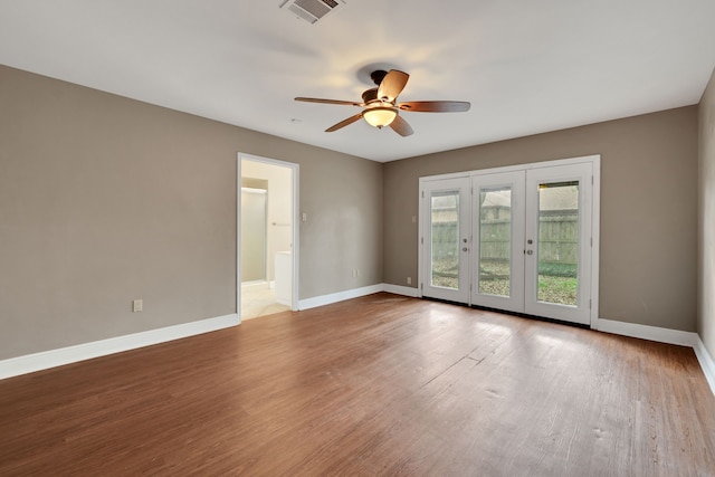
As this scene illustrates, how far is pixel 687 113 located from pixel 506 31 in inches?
114

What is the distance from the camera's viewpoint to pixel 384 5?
194 centimetres

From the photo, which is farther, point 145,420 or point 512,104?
point 512,104

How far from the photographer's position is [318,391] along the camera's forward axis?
2484 millimetres

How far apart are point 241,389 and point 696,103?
17.5 ft

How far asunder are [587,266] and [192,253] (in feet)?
16.3

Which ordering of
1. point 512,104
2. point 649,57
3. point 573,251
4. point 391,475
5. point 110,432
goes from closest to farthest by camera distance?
1. point 391,475
2. point 110,432
3. point 649,57
4. point 512,104
5. point 573,251

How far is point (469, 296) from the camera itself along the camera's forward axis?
520 cm

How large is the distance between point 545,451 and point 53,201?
4324mm

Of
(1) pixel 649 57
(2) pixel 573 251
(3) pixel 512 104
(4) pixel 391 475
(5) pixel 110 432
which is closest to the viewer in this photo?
(4) pixel 391 475

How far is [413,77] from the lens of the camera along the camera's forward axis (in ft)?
9.39

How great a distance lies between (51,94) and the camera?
2.90 metres

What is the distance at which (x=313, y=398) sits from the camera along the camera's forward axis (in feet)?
7.83

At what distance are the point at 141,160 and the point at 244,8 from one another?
225 cm

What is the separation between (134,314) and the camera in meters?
3.39

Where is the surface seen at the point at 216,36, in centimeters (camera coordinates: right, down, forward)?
(-101, -145, 227)

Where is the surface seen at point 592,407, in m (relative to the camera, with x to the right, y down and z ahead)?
(1.69, 1.21, 2.28)

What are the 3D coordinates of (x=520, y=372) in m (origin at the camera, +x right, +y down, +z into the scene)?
(1.45, 1.19, 2.83)

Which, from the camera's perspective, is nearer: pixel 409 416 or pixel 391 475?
pixel 391 475

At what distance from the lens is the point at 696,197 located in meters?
3.43

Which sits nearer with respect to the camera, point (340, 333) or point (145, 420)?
point (145, 420)

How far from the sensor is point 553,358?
3.15 m

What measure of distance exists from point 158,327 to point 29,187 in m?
1.76
